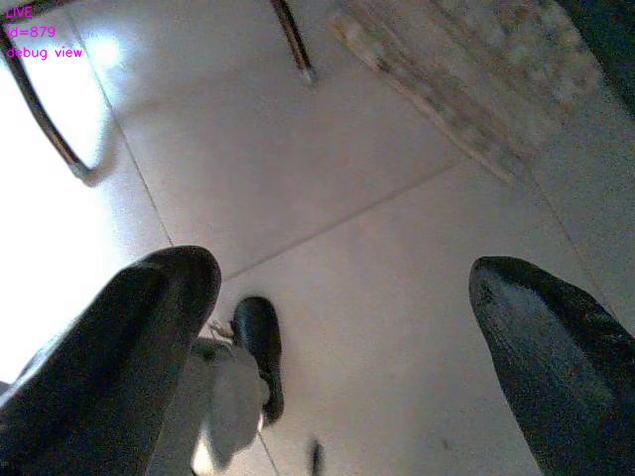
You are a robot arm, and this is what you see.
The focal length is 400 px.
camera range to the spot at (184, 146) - 63.9 centimetres.
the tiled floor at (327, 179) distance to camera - 64.3 centimetres.
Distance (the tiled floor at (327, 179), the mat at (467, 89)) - 27.5 centimetres.
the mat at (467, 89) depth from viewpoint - 65.7 centimetres.
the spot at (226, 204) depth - 63.5 centimetres.
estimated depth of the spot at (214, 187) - 63.6 centimetres.
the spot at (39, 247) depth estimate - 62.5 centimetres.
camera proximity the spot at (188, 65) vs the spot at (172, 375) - The spot at (172, 375).
